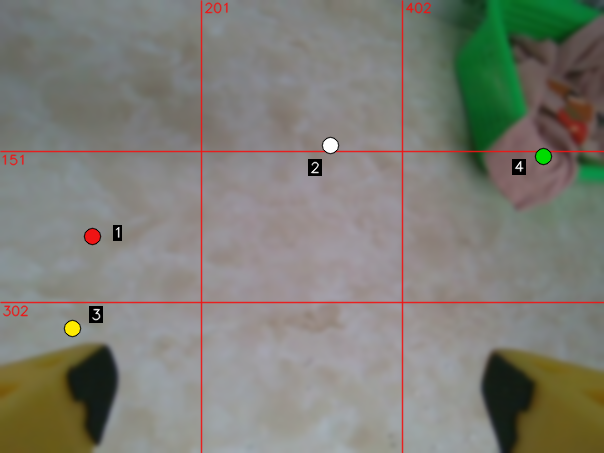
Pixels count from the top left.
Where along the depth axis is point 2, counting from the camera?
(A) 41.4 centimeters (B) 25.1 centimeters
(A)
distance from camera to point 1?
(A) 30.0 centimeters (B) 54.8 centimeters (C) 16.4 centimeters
(A)
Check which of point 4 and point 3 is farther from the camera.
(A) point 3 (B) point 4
(B)
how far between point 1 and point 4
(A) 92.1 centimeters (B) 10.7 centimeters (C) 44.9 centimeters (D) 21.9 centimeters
(C)
